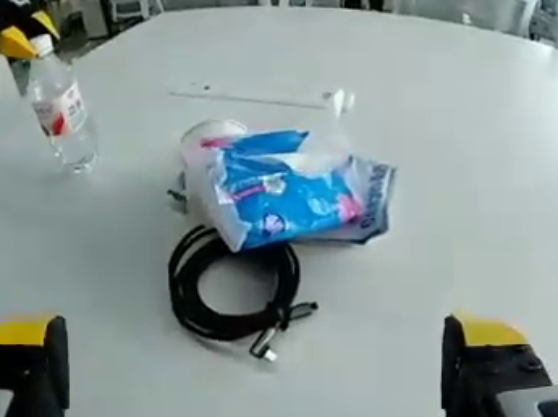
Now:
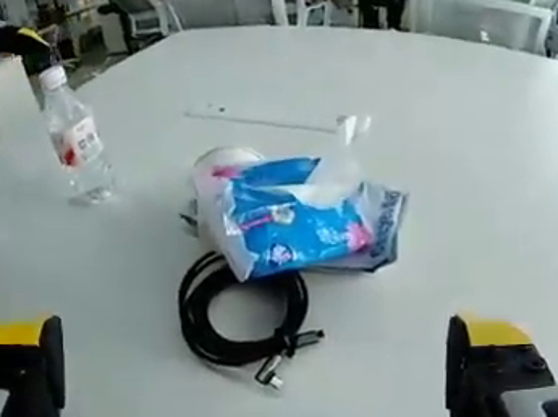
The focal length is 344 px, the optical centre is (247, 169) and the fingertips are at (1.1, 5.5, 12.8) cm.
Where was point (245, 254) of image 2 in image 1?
[237, 224]
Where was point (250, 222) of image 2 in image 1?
[241, 192]
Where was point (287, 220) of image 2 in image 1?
[278, 190]
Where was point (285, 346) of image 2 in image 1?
[279, 319]
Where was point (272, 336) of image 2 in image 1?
[265, 310]
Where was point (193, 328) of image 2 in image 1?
[183, 304]
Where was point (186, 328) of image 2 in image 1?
[177, 304]
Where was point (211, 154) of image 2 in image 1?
[198, 128]
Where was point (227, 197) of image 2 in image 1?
[218, 166]
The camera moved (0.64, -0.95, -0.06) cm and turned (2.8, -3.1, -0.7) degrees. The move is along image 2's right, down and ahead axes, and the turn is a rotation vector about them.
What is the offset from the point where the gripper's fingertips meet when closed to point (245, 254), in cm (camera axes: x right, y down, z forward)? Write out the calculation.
Same point in image 1: (237, 224)
Lens distortion: too large to triangulate
Depth: about 22.0 cm
Right of the camera = (x - centre x) * depth / focal length = (245 - 247) * 22.0 / 344 = -0.1 cm
Down from the camera = (y - centre y) * depth / focal length = (254 - 169) * 22.0 / 344 = 5.4 cm
Offset = (right, down, depth) - fingertips = (-0.1, 5.4, 22.0) - (1.1, 5.5, 12.8) = (-1.2, -0.1, 9.2) cm
Between the fingers? no
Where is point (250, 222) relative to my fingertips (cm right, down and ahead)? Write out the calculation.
Same point in image 1: (241, 192)
Lens distortion: too large to triangulate
Depth: about 22.9 cm
Right of the camera = (x - centre x) * depth / focal length = (250 - 247) * 22.9 / 344 = 0.2 cm
Down from the camera = (y - centre y) * depth / focal length = (222 - 169) * 22.9 / 344 = 3.5 cm
Offset = (right, down, depth) - fingertips = (0.2, 3.5, 22.9) - (1.1, 5.5, 12.8) = (-0.9, -2.0, 10.1) cm
Between the fingers? no
